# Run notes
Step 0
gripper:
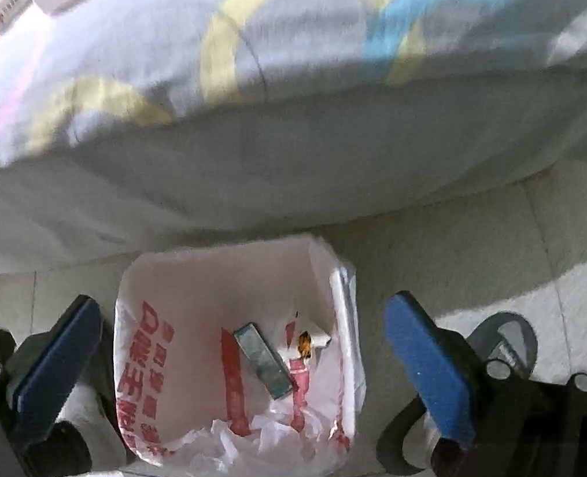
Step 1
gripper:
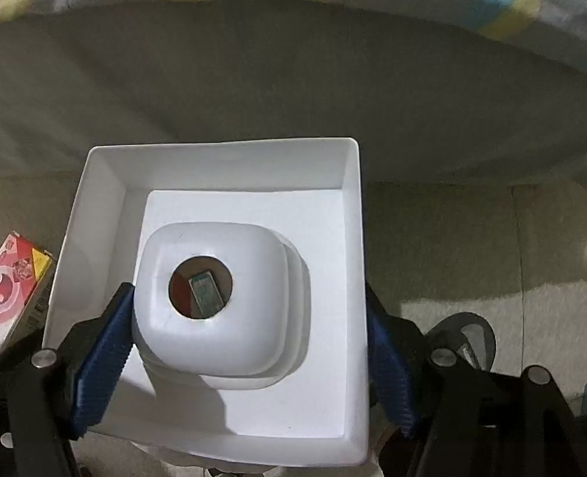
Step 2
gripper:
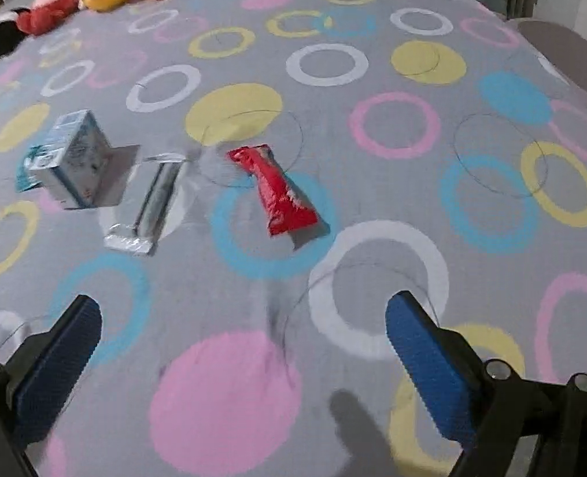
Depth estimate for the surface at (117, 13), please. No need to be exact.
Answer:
63 centimetres
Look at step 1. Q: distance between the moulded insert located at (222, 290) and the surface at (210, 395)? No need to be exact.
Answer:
4 centimetres
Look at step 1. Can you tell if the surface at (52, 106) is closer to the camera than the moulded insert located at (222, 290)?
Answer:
No
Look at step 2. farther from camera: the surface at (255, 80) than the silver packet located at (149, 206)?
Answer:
Yes
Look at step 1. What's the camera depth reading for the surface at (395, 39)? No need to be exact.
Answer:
13 centimetres
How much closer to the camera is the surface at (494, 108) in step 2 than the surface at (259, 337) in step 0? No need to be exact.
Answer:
16 centimetres
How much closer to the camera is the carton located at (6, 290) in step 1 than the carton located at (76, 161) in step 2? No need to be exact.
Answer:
17 centimetres
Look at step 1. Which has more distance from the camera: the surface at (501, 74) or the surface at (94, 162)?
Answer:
The surface at (501, 74)
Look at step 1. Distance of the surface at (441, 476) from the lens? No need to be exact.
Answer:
5 centimetres
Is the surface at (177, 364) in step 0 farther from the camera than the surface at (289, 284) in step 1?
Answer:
Yes
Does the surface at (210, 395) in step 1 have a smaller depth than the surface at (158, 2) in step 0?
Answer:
Yes
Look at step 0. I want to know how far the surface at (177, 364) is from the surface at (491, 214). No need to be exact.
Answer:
52 centimetres
